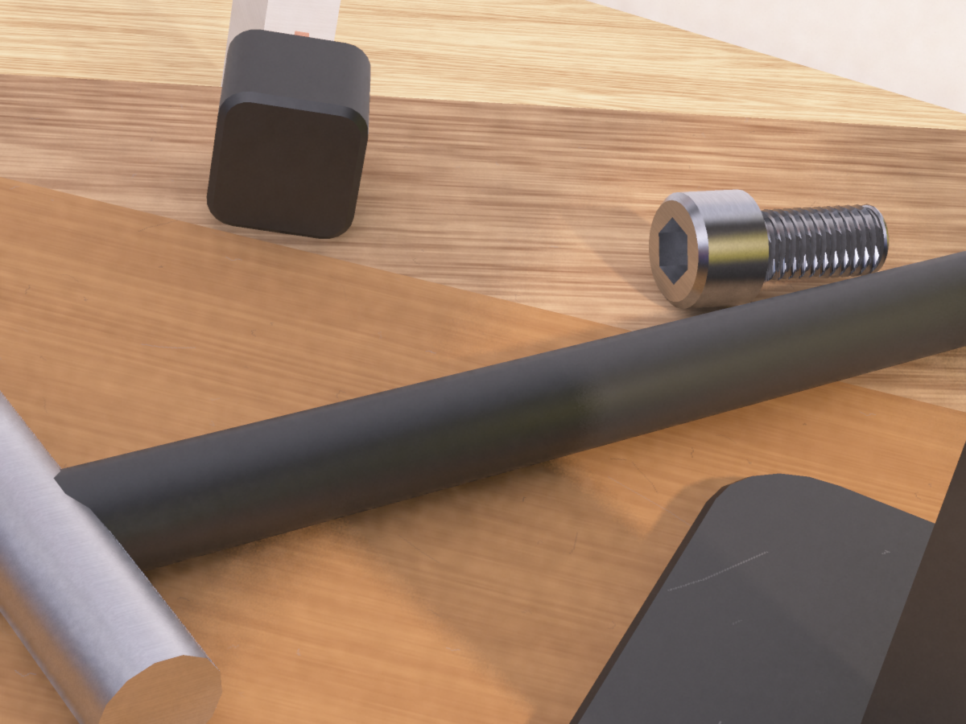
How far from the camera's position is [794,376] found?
57.6 centimetres

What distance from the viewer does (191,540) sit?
482 millimetres

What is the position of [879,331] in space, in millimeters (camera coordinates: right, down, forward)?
(101, -8, 591)

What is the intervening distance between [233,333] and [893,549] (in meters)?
0.168

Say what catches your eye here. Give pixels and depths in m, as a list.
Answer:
- bolt (756, 246): 0.607 m

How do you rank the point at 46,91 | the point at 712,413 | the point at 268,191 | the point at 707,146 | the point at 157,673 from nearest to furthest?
1. the point at 157,673
2. the point at 712,413
3. the point at 268,191
4. the point at 46,91
5. the point at 707,146

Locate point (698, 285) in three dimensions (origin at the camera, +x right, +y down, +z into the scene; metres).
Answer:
(0.056, -0.020, 0.605)

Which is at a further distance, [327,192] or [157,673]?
[327,192]

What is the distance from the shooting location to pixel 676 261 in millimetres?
624

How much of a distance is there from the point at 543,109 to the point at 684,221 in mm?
108

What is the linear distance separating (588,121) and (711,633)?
0.246m

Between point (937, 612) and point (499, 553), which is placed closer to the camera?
point (937, 612)

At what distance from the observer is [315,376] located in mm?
562

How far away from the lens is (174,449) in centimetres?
48.6

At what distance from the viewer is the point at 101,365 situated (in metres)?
0.550

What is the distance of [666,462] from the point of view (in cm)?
55.9

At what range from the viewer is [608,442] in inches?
21.76

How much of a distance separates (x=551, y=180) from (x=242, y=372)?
144mm
